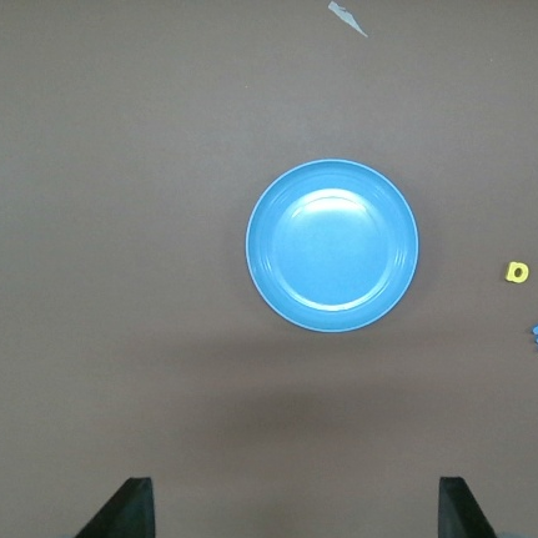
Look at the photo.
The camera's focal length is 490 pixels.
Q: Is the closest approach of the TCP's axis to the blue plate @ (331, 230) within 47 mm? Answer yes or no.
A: No
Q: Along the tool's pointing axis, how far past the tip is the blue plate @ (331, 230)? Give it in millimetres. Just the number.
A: 415
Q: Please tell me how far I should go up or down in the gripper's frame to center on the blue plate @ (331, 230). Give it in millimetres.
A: up: 114
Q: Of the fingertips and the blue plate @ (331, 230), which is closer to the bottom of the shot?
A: The fingertips
